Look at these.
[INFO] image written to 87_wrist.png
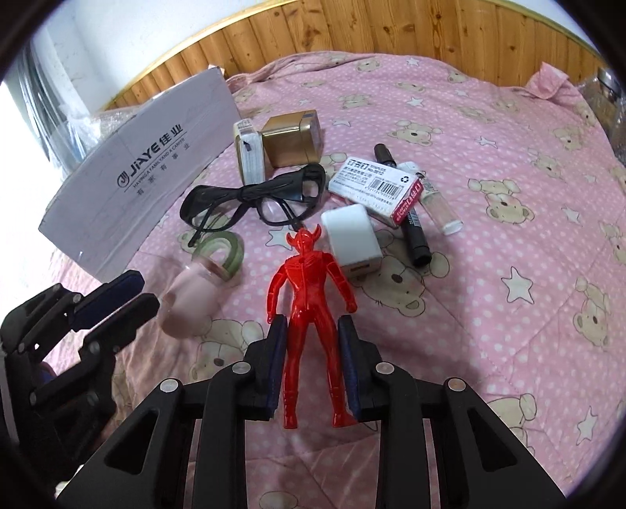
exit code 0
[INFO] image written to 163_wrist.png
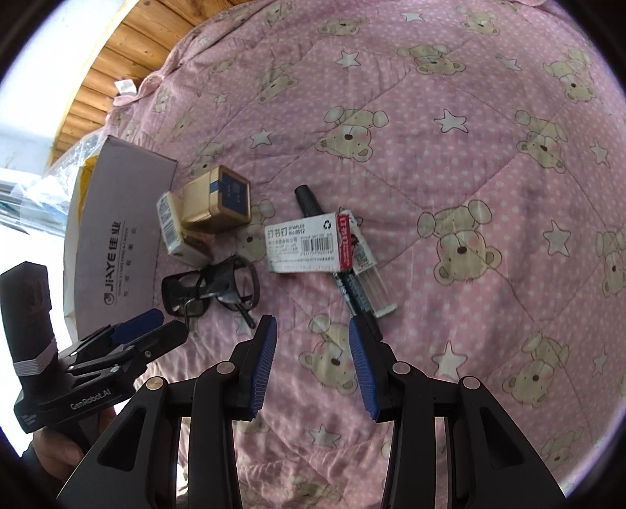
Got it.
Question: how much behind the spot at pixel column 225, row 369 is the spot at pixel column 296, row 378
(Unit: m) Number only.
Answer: 0.115

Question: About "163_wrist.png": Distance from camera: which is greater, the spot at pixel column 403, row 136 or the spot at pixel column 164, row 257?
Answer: spot at pixel column 164, row 257

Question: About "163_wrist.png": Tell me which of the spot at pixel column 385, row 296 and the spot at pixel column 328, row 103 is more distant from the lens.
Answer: spot at pixel column 328, row 103

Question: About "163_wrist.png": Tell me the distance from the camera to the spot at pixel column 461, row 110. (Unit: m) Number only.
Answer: 0.145

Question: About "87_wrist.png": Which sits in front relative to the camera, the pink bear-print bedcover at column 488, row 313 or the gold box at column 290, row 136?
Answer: pink bear-print bedcover

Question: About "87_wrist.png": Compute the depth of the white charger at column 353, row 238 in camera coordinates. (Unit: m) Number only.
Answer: 0.148

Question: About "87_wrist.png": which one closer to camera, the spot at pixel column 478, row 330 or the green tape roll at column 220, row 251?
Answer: spot at pixel column 478, row 330

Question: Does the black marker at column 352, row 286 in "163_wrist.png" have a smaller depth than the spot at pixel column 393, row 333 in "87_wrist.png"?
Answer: No

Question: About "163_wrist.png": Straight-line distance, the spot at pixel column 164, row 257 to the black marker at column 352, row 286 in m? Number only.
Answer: 0.254

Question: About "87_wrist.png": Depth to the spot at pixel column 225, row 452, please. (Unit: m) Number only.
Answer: 0.043

